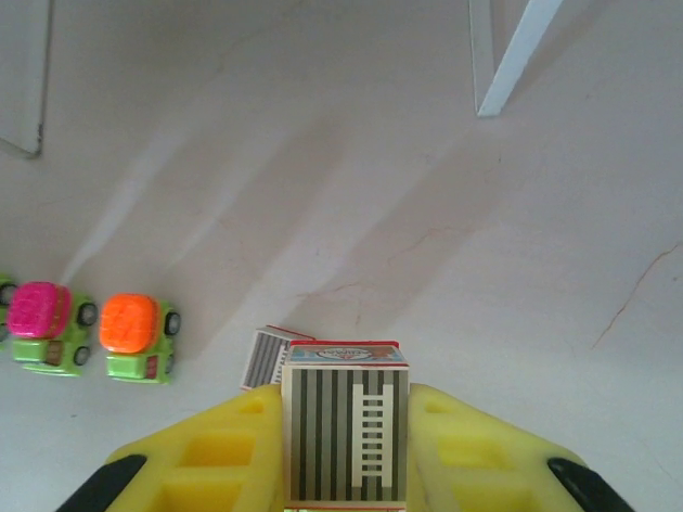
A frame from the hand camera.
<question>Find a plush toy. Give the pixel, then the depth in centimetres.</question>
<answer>No plush toy in view, so I can't say.</answer>
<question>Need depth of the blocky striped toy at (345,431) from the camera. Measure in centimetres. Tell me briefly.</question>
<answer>From the lens, the blocky striped toy at (345,431) is about 8.2 cm away.</answer>
